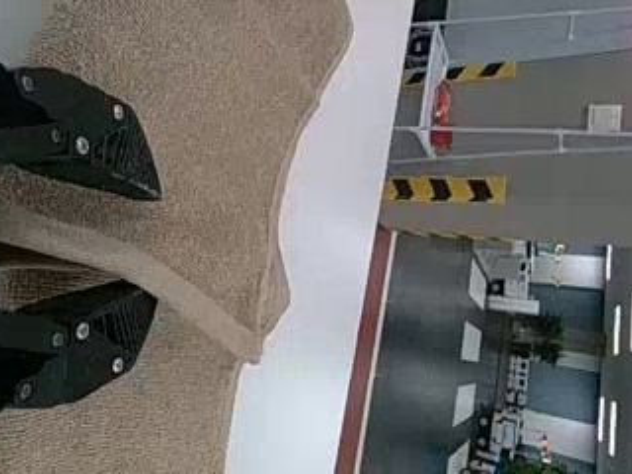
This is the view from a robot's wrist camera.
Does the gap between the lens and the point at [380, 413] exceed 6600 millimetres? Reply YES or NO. NO
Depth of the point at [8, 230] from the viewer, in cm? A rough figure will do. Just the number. 16
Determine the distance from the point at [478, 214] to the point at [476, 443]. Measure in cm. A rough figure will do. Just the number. 717
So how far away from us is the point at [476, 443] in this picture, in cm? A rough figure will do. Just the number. 789
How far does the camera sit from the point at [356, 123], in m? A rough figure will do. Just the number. 0.45
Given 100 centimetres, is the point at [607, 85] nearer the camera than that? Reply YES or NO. NO
